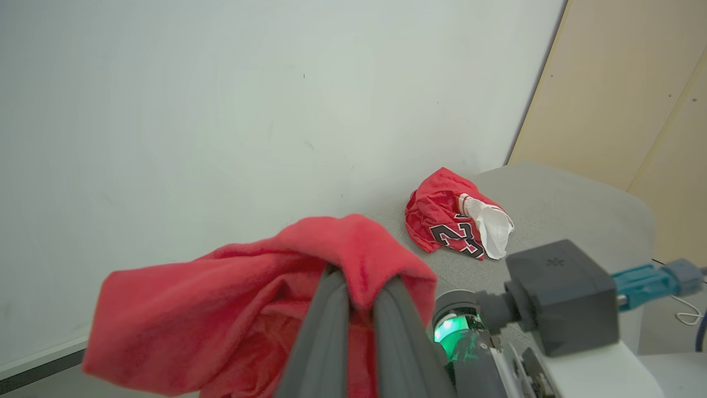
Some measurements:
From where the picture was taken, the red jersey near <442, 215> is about 50.8 cm away.
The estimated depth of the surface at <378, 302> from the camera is 7.5 cm.
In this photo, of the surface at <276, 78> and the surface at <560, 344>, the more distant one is the surface at <276, 78>.
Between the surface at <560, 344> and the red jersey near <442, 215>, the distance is 41.8 cm.
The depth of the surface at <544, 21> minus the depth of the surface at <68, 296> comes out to 72.6 cm.
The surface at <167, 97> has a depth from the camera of 46.9 cm.
